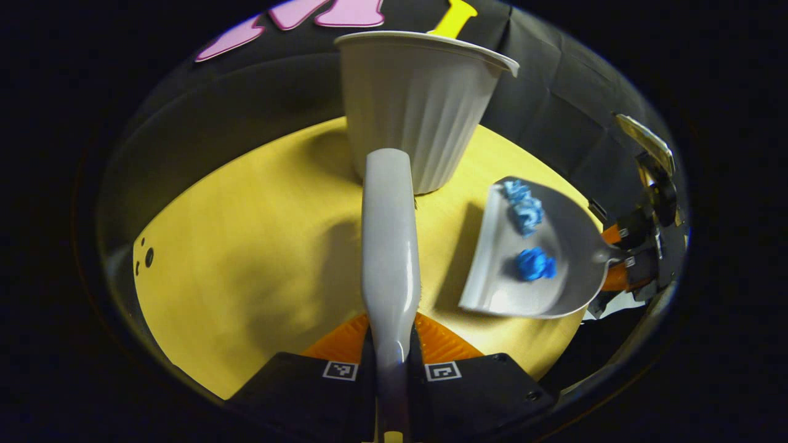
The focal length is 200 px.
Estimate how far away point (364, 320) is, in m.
0.124
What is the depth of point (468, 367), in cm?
6.2
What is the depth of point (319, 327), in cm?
19.1
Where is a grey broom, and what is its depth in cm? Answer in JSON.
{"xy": [388, 240], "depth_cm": 11.1}
